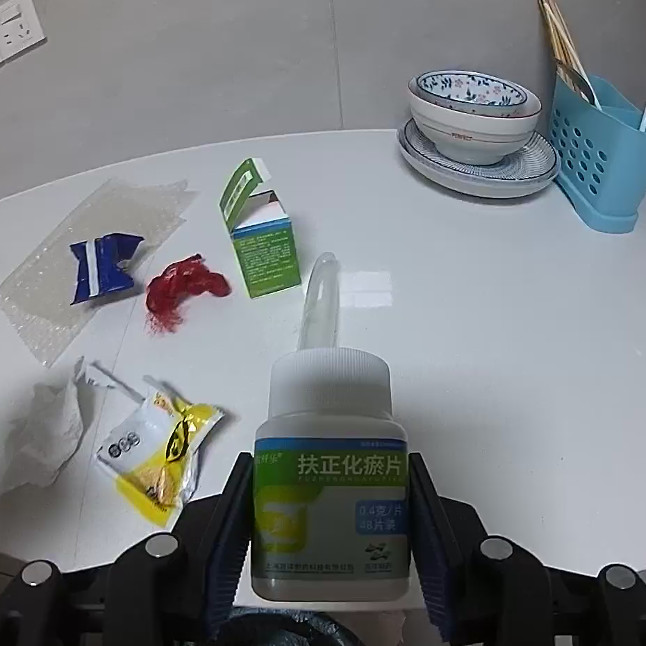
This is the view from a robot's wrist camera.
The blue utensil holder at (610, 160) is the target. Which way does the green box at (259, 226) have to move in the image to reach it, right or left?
Right
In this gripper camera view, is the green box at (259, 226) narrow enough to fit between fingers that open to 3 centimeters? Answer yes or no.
No
